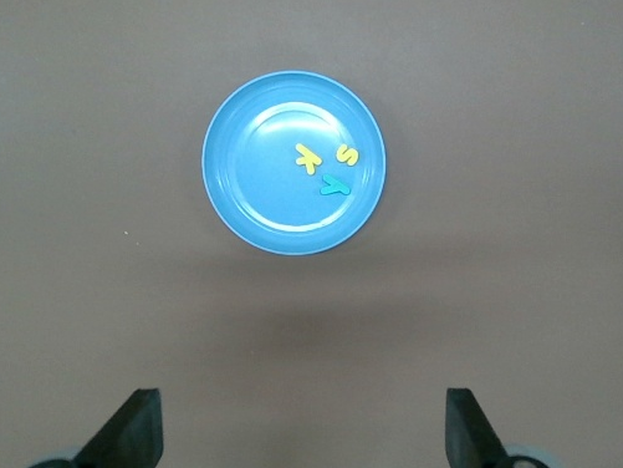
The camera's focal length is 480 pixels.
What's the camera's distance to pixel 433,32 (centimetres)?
51.0 centimetres

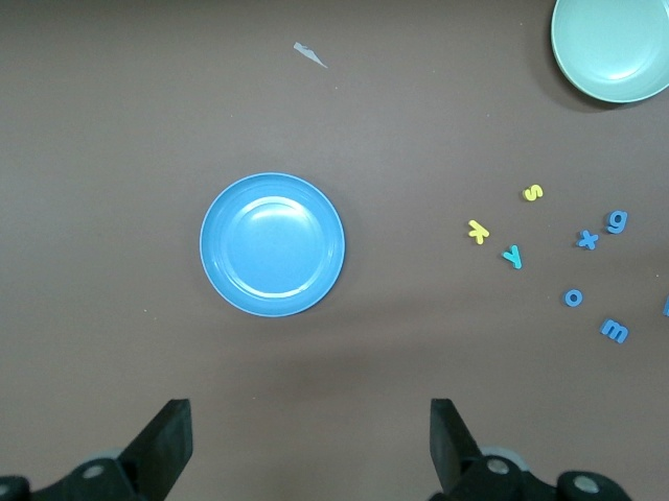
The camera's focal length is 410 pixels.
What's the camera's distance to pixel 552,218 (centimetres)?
57.9 centimetres

